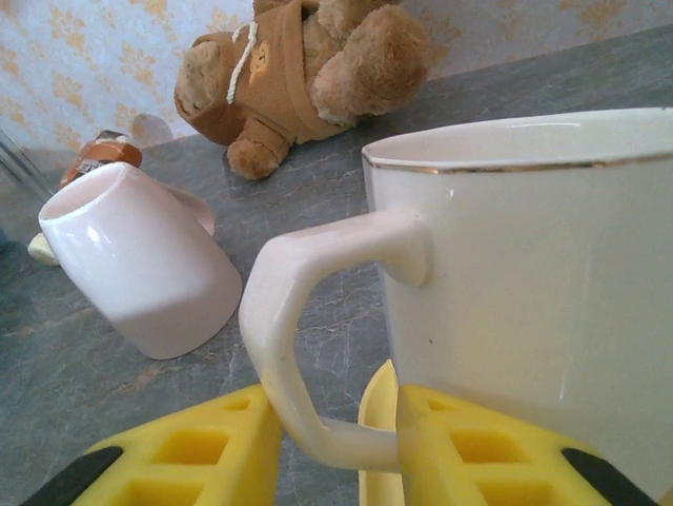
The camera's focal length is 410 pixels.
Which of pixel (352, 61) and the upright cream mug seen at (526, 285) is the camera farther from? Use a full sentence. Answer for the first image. Of the pair pixel (352, 61) and the upright cream mug seen at (526, 285), the one farther out is pixel (352, 61).
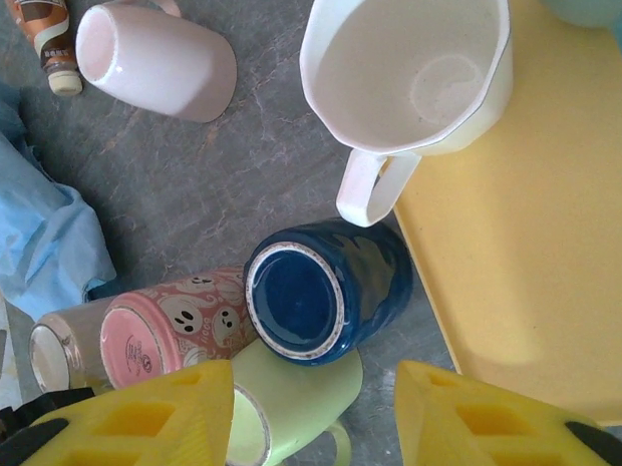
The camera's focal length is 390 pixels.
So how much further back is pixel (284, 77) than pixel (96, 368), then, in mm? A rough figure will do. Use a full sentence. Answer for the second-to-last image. The additional distance from the camera to pixel (284, 77), beyond pixel (96, 368), is 81 millimetres.
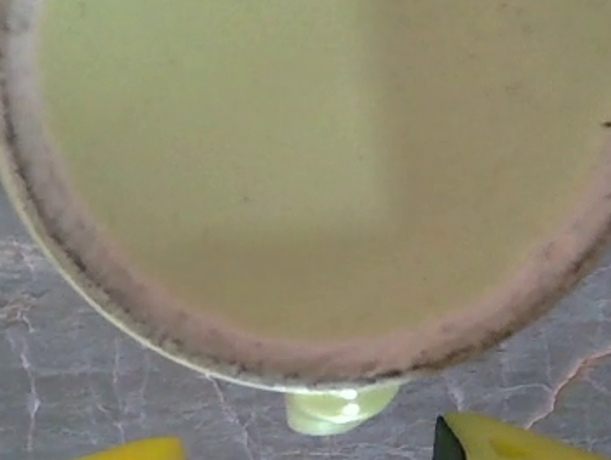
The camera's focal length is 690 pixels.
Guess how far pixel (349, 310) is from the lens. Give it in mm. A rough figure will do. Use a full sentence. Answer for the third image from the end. The distance between the lens and pixel (349, 310) is 233 millimetres.
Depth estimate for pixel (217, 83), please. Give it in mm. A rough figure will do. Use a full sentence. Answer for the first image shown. From the lens, pixel (217, 83) is about 386 millimetres away.
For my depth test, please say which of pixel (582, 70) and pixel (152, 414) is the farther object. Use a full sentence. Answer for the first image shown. Given pixel (582, 70) and pixel (152, 414), the farther one from the lens is pixel (582, 70).
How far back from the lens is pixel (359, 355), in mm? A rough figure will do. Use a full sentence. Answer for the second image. The camera's distance to pixel (359, 355) comes out to 305 millimetres.
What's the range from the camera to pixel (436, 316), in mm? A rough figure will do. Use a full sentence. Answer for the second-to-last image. Pixel (436, 316) has a depth from the camera of 256 millimetres.
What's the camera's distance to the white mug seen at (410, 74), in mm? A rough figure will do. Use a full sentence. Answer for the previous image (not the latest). The camera's distance to the white mug seen at (410, 74) comes out to 242 millimetres.
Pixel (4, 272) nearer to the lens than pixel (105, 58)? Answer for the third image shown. no
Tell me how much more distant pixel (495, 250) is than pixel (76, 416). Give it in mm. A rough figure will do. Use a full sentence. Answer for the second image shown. The additional distance from the camera to pixel (495, 250), beyond pixel (76, 416), is 178 millimetres.
